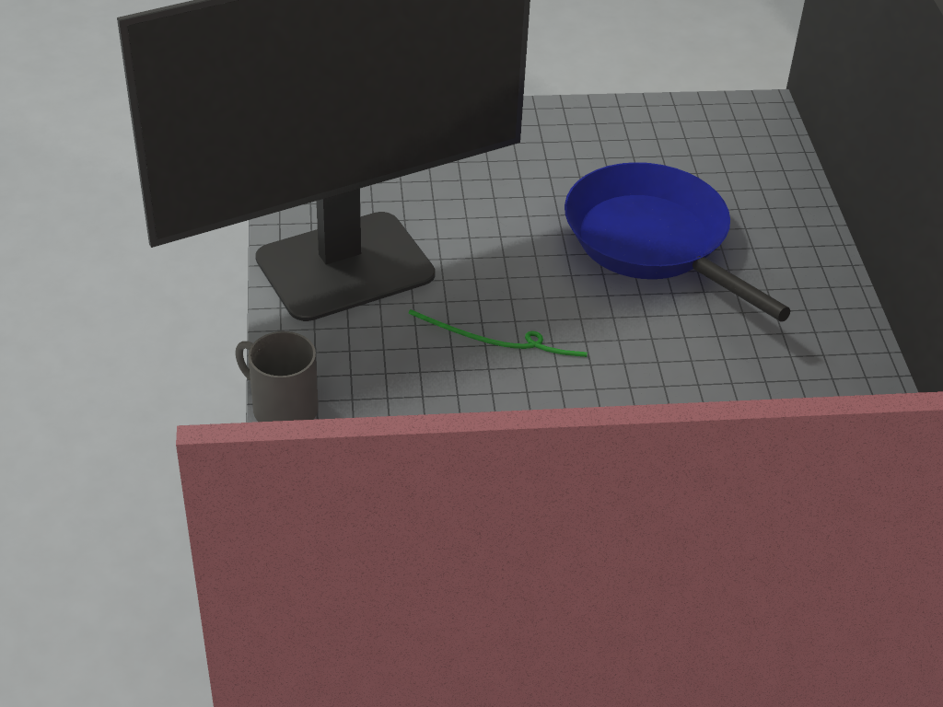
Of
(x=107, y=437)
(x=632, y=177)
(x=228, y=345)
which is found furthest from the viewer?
(x=228, y=345)

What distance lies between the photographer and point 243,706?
1.41 m

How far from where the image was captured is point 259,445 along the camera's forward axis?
117.4 centimetres

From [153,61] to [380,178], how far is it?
397mm

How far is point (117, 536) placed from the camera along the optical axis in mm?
2804

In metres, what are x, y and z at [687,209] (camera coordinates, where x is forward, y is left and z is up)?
(2.296, -0.322, 0.215)

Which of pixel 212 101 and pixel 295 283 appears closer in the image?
pixel 212 101

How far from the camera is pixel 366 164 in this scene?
81.48 inches

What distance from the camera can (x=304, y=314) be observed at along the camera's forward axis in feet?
6.86

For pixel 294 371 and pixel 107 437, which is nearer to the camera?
pixel 294 371

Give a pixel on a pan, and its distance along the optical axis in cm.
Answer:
(656, 226), 226.4 cm

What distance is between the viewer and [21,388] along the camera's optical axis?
3.07 meters

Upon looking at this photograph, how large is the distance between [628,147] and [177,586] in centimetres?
111.0

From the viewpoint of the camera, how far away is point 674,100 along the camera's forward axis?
8.230 feet

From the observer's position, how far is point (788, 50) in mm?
4065

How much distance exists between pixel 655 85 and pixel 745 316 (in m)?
1.90

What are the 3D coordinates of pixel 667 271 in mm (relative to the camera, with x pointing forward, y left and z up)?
(2158, -275, 116)

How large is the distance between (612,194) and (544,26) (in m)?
1.91
